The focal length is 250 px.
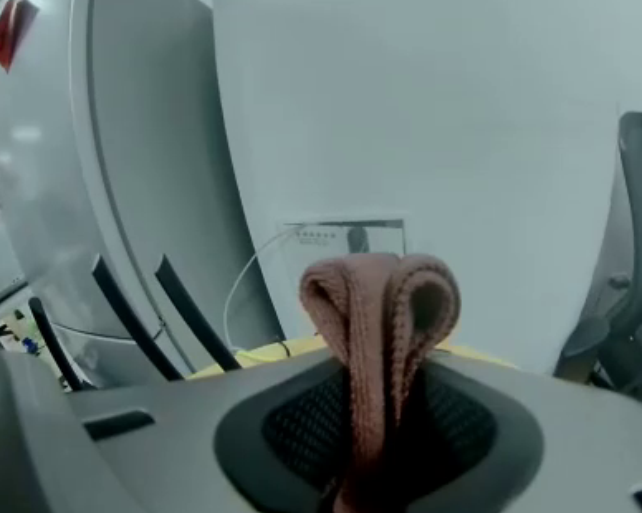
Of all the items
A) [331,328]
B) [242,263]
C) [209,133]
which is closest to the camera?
[331,328]

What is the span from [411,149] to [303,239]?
32.3cm

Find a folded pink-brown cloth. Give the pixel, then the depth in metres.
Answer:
(379,298), 0.089 metres

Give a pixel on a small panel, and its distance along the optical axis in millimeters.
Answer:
(335,239), 569 millimeters

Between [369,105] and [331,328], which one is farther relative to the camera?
[369,105]

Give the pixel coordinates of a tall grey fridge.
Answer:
(101,133)

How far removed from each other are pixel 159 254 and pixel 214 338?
453 millimetres

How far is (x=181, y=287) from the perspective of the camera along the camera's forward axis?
163 millimetres

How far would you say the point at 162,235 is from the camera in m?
0.54

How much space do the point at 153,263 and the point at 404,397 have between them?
1.858 ft

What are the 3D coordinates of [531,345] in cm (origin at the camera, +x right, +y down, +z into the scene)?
(58.4, 28.3, 54.5)

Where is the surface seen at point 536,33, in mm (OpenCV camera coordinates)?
(374, -407, 232)

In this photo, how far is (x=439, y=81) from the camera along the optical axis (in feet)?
1.16

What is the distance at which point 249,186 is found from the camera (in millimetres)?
605

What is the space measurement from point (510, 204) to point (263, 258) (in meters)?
0.62

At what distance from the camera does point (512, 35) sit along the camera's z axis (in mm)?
255

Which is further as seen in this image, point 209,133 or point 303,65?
point 209,133

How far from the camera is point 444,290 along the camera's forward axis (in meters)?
0.09

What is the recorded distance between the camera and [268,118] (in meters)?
0.51

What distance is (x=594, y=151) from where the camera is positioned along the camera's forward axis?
0.28 m
